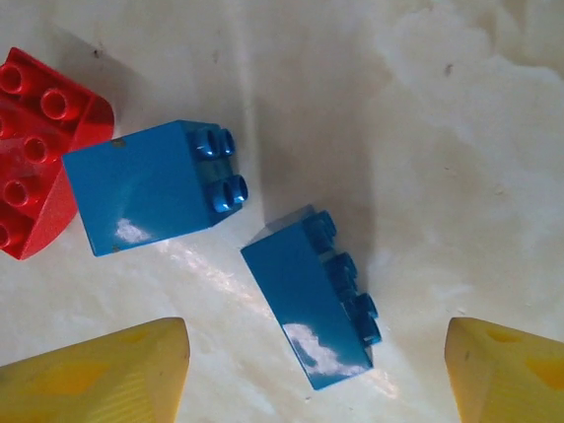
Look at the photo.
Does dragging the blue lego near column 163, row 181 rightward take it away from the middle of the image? No.
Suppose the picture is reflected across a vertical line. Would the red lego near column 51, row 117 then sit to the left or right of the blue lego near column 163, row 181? Right.
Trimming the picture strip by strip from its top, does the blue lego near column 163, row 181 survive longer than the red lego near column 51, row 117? Yes.
